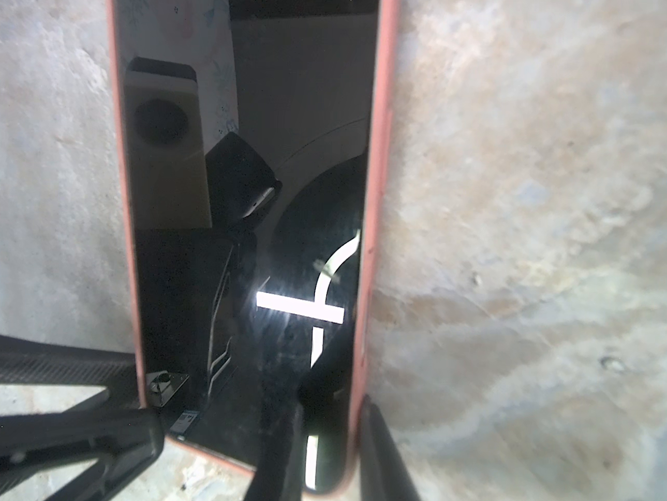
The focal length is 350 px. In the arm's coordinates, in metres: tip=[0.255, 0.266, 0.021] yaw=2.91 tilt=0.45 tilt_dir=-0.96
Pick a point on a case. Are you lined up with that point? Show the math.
Case: pixel (384, 128)
Where the gripper would land: (331, 414)
Offset right in the picture ≈ 0.013 m
Offset up in the picture ≈ 0.073 m
Picture right, in the arm's axes = (cos(yaw), sin(yaw)) = (cos(2.91), sin(2.91)) = (-0.973, 0.230)
Picture up, in the arm's axes = (-sin(yaw), cos(yaw)) = (-0.230, -0.973)
Move = offset right × picture right + offset up × picture up = 0.013 × (-0.973, 0.230) + 0.073 × (-0.230, -0.973) = (-0.029, -0.068) m
New position = tip + move = (0.255, 0.266) + (-0.029, -0.068) = (0.226, 0.198) m
Length of the move = √((-0.029)² + (-0.068)²) = 0.074 m
Lined up (within 0.02 m)? 0.074 ≥ 0.02, so no
